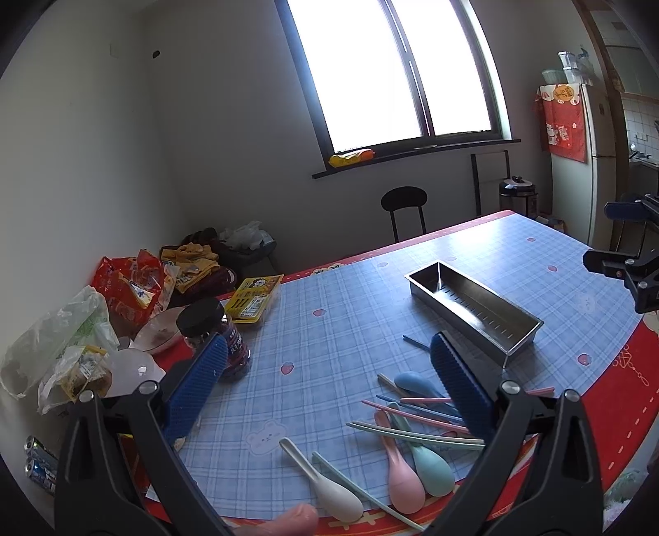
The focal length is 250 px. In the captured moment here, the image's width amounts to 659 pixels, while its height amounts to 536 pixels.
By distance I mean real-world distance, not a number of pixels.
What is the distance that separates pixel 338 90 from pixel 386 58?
40.9cm

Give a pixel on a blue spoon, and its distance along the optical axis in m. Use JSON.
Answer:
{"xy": [416, 384], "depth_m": 0.306}

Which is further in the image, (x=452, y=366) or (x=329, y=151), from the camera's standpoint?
(x=329, y=151)

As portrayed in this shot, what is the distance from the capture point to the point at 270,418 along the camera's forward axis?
0.329 meters

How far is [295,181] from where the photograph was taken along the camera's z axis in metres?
1.328

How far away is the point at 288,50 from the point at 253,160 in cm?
69.8

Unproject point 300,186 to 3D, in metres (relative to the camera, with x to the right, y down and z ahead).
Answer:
(-0.161, -0.426, 1.342)

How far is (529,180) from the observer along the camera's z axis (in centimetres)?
145.7

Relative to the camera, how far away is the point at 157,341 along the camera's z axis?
1.804ft

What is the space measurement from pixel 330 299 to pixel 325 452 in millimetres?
360

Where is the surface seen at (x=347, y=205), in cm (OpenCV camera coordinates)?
(9.9, -33.2, 140.5)

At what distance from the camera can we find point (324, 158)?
4.327ft

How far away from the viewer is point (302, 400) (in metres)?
0.350

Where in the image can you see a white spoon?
(325,487)

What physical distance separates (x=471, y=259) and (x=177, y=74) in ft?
5.592

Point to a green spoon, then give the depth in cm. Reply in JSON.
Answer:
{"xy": [428, 466], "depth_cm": 19.8}

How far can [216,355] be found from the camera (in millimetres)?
98

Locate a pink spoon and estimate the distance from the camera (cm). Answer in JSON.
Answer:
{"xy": [402, 474], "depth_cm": 19.9}

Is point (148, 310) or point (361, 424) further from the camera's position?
point (148, 310)

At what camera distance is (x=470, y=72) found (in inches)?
49.22

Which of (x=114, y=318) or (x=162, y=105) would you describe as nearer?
(x=114, y=318)
